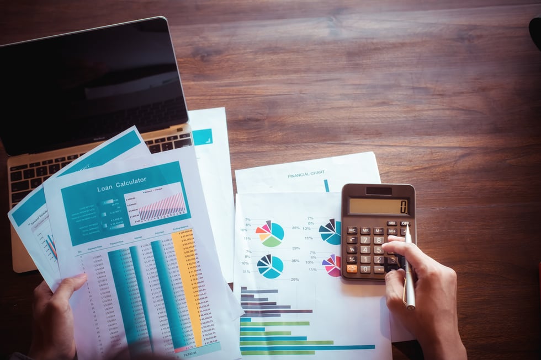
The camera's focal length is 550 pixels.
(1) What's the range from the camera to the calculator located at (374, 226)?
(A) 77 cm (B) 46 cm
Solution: (A) 77 cm
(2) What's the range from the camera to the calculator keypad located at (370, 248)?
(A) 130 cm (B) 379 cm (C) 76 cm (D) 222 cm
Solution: (C) 76 cm
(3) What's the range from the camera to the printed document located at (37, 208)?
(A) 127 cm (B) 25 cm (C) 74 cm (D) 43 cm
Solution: (C) 74 cm
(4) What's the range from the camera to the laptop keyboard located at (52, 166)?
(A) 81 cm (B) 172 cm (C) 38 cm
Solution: (A) 81 cm
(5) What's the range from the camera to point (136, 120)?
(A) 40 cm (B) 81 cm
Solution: (B) 81 cm
